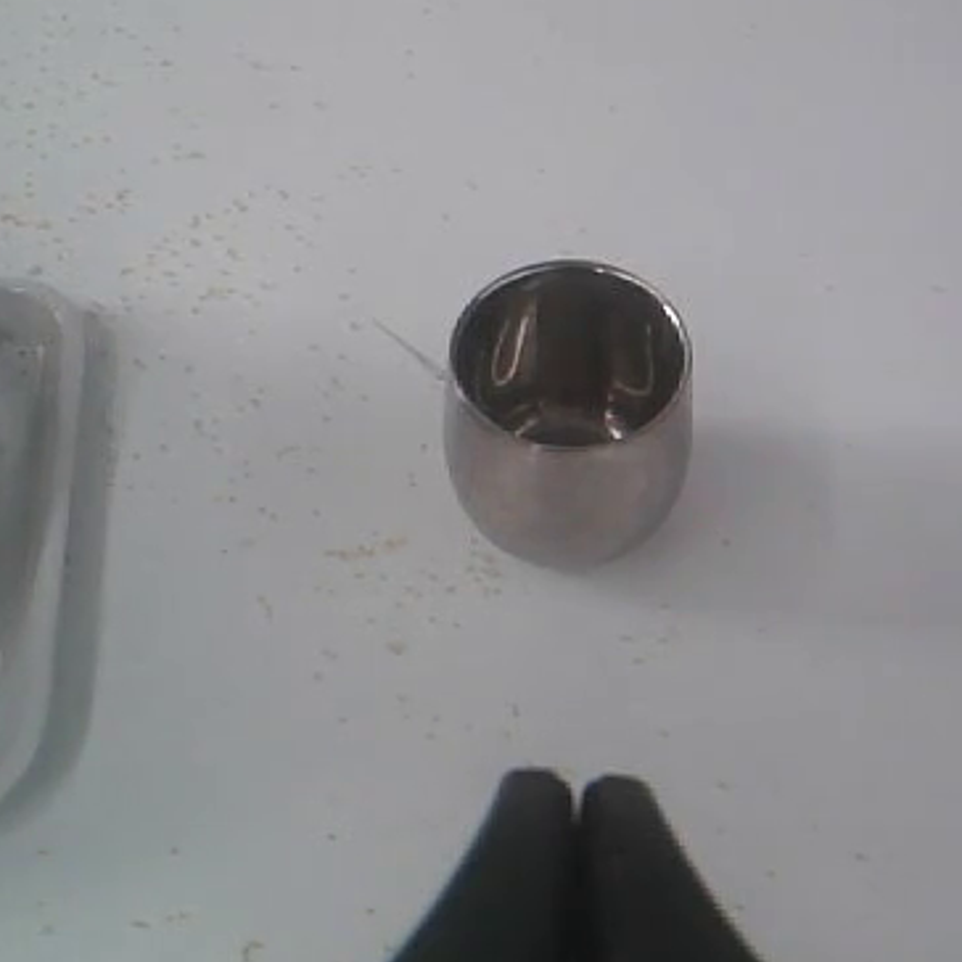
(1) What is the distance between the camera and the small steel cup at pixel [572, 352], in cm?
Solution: 40.1 cm, roughly.
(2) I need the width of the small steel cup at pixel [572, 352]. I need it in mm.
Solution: About 67 mm.
